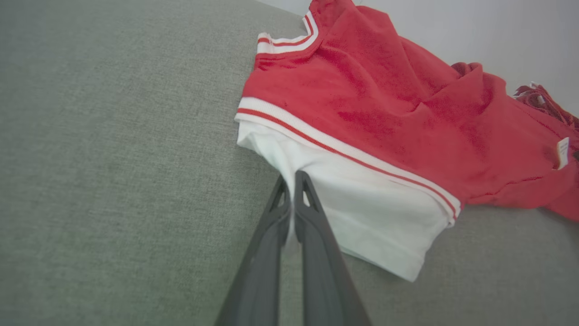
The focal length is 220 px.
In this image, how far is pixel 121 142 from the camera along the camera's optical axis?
0.126 meters

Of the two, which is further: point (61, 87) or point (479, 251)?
point (479, 251)

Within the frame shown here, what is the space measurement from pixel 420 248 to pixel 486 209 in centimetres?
11.3

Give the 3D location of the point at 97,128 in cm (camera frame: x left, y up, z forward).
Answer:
(11.4, 2.6, 12.6)

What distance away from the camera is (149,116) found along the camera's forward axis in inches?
5.50

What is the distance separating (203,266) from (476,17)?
32.50 inches

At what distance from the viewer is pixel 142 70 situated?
0.514 feet

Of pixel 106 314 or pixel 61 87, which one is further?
pixel 61 87

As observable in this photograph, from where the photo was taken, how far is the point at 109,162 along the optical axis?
0.392ft

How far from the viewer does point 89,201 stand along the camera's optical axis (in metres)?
0.109

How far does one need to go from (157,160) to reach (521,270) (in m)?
0.289

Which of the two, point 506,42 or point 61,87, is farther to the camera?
point 506,42

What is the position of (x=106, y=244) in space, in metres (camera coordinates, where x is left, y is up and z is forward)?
(0.089, -0.035, 0.104)

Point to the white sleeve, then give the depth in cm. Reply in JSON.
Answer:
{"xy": [362, 208], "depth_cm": 13.8}

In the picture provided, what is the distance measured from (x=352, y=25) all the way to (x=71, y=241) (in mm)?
300

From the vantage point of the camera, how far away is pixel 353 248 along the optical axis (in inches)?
5.35

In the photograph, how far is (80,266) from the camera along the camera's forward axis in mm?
97

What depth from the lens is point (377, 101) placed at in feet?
0.650
